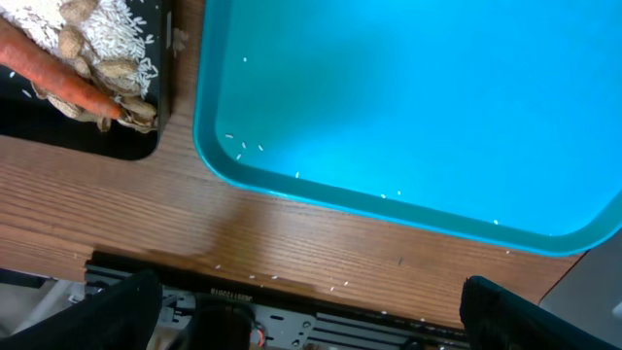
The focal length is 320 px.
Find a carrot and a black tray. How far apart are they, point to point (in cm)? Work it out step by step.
Carrot: pixel (24, 57), depth ≈ 20.2 cm
Black tray: pixel (33, 122), depth ≈ 24.3 cm
Offset in the image plane ≈ 4.6 cm
Depth offset = 24.3 − 20.2 = 4.1 cm
Total distance = √(offset in the image plane² + depth offset²) = √(4.6² + 4.1²) = 6.2 cm
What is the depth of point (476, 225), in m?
0.315
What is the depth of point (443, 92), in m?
0.250
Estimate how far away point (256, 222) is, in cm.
31.6
